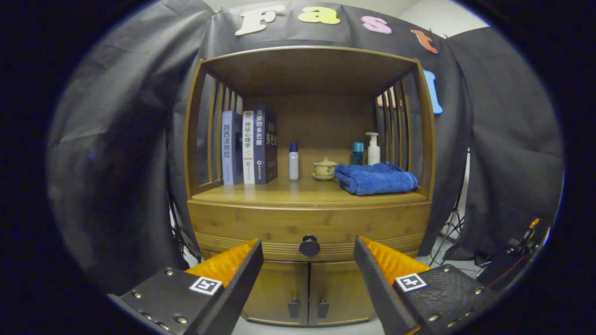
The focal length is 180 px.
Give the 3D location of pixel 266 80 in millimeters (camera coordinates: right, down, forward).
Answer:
(-102, -316, 490)

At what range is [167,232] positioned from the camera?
0.562 metres

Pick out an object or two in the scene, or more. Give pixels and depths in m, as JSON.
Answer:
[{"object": "counter", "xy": [284, 193], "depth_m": 0.411}, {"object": "cabinet", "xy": [308, 292], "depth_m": 0.343}, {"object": "blue towel", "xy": [375, 178], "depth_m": 0.359}, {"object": "dark knob", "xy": [309, 246], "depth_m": 0.290}]

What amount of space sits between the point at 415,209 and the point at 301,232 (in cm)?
24.4

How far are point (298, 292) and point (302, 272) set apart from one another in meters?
0.093

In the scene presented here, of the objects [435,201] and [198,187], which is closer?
[198,187]

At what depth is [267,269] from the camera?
33.6 centimetres

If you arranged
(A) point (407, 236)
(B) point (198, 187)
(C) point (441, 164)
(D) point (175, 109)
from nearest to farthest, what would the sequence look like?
(A) point (407, 236) < (B) point (198, 187) < (D) point (175, 109) < (C) point (441, 164)

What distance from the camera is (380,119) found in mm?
633

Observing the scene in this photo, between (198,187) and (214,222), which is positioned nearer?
(214,222)

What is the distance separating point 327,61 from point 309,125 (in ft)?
1.065

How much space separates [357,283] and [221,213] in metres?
0.372

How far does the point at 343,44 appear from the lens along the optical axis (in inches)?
24.82

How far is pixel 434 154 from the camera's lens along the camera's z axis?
0.308 m

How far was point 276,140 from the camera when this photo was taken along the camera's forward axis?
2.176ft

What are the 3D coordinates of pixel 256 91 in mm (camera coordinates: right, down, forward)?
(-157, -324, 590)

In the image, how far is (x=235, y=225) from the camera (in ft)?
1.066

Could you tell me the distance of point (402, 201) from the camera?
12.34 inches
